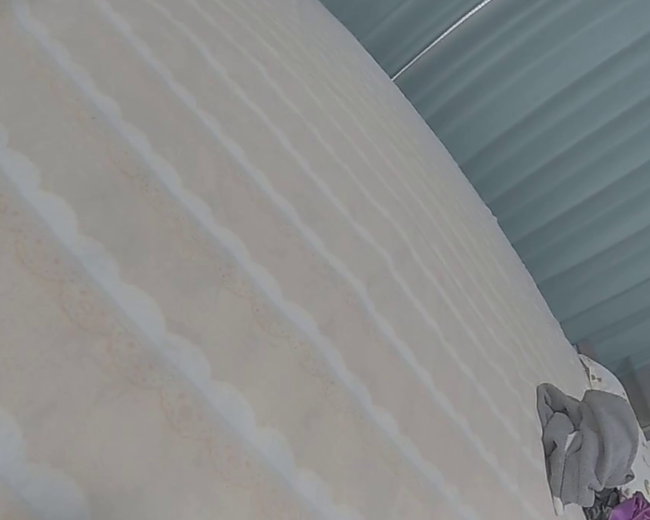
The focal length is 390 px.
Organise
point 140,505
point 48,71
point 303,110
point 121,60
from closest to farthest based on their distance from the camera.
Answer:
point 140,505 → point 48,71 → point 121,60 → point 303,110

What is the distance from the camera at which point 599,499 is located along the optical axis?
47.4 cm

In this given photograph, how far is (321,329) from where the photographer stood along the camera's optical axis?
0.767ft

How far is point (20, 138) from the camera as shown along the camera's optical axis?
161 mm

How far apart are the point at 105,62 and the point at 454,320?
0.383 metres

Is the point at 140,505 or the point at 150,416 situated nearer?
the point at 140,505

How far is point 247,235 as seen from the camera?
0.235 metres

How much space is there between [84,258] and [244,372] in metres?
0.087

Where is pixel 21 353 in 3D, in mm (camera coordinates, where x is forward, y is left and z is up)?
(110, 104, -26)

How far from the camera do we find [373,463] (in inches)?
7.77

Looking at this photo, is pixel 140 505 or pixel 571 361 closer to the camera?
pixel 140 505

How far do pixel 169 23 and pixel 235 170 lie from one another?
0.633 feet

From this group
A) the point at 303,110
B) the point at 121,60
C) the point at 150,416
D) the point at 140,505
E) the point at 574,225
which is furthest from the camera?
the point at 574,225

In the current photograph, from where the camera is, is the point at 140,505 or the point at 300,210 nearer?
the point at 140,505

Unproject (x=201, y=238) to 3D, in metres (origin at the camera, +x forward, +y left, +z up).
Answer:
(0.207, 0.065, 0.013)

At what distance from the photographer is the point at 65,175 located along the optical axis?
0.167 meters

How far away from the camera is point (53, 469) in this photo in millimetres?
95

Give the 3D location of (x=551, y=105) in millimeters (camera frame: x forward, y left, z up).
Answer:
(1287, -781, 582)

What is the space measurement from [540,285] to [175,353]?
165.0 centimetres

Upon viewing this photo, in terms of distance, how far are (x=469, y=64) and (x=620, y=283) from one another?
1.004 metres

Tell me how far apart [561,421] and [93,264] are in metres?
0.585

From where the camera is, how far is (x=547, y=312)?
3.539 ft

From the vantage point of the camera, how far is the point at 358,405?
0.713 ft
